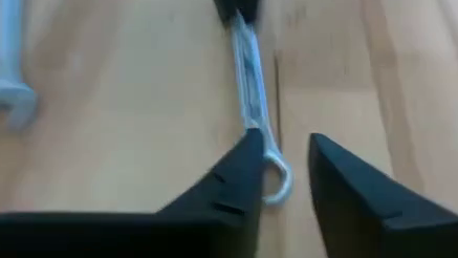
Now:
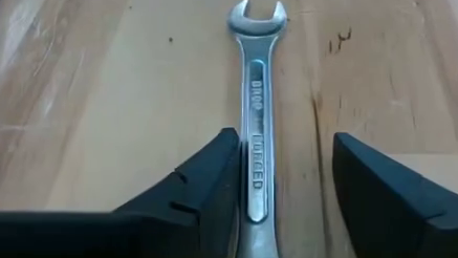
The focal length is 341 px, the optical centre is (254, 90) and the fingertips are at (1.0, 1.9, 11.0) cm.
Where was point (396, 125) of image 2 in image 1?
[332, 72]
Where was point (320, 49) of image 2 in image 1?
[281, 23]
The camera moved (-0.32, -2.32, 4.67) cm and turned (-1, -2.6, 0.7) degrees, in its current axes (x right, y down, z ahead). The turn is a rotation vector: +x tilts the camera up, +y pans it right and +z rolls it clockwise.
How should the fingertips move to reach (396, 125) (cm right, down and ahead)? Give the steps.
In image 1: (332, 72)
Lens distortion: small
Corrected for the turn = (332, 72) rotated by (1, 2.6, -0.7) degrees = (348, 65)
Shift in y = 65 - 125 = -60 px
Pixels from centre = 65 - 90 = -25 px
Depth = (focal length * move down - pixels from centre * move ahead) / shift = (341 * (-2.32) - (-25) * 4.67) / (-60) = (-791.12 - (-116.75)) / (-60) = -674.37 / (-60) = 11.2 cm
Right of the camera = (x - centre x) * depth / focal length = (396 - 254) * 11.2 / 341 = 4.7 cm
Down from the camera = (y - centre y) * depth / focal length = (125 - 90) * 11.2 / 341 = 1.1 cm
From the fingertips = (right, down, depth) - fingertips = (4.7, 1.1, 11.2) - (1.0, 1.9, 11.0) = (3.7, -0.8, 0.2) cm
Would the fingertips close on that exact spot? maybe
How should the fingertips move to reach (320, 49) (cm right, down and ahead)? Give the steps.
In image 1: (281, 23)
Lens distortion: small
Corrected for the turn = (281, 23) rotated by (1, 2.6, -0.7) degrees = (296, 16)
Shift in y = 16 - 49 = -33 px
Pixels from centre = 16 - 90 = -74 px
Depth = (focal length * move down - pixels from centre * move ahead) / shift = (341 * (-2.32) - (-74) * 4.67) / (-33) = (-791.12 - (-345.58)) / (-33) = -445.54 / (-33) = 13.5 cm
Right of the camera = (x - centre x) * depth / focal length = (320 - 254) * 13.5 / 341 = 2.6 cm
Down from the camera = (y - centre y) * depth / focal length = (49 - 90) * 13.5 / 341 = -1.6 cm
From the fingertips = (right, down, depth) - fingertips = (2.6, -1.6, 13.5) - (1.0, 1.9, 11.0) = (1.6, -3.5, 2.5) cm
Would the fingertips close on that exact spot? no
